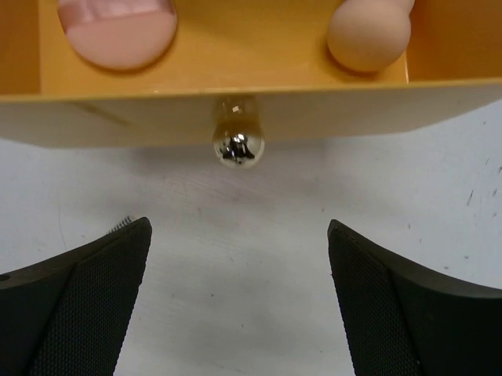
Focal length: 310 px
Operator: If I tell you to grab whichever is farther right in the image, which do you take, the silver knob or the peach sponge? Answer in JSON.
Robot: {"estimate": "the peach sponge"}
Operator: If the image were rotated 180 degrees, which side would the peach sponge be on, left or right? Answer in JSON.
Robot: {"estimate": "left"}
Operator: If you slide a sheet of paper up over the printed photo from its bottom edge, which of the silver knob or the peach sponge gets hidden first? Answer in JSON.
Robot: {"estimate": "the silver knob"}
